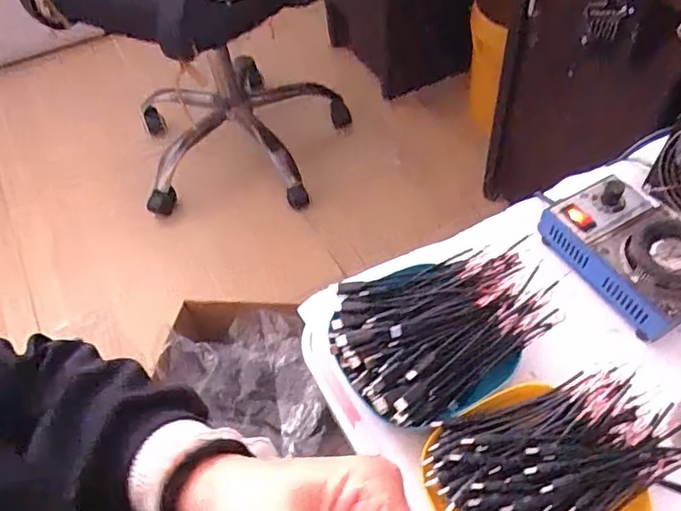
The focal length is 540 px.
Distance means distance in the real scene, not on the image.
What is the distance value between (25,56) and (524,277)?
60.34 inches

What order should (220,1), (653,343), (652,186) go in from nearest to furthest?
(653,343), (652,186), (220,1)

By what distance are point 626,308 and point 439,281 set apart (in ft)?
0.544

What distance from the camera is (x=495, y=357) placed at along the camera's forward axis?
1.341 ft

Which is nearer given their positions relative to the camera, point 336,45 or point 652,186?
point 652,186

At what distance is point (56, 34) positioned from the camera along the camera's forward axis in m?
1.431

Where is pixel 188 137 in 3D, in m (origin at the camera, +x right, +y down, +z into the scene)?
(-0.346, -0.270, 1.308)

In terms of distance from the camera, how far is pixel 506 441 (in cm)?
35.2

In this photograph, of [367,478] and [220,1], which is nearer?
[367,478]

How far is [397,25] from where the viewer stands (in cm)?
139.7

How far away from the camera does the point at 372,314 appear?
0.429 metres

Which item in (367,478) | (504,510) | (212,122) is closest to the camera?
(367,478)

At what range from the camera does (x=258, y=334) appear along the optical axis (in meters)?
0.840

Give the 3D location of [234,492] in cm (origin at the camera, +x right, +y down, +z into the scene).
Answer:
(-4.3, 9.7, 21.7)

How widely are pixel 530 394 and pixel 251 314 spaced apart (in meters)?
0.528

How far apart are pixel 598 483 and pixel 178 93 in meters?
1.265

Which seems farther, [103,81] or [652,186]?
[103,81]

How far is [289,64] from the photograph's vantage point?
1526 mm

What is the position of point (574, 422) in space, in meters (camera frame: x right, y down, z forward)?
(0.163, 0.116, 0.352)

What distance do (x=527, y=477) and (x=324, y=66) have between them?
1.377 m

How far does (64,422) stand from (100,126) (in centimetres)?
145.4

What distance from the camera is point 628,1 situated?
2.220 feet

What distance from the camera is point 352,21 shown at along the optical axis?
4.520 feet
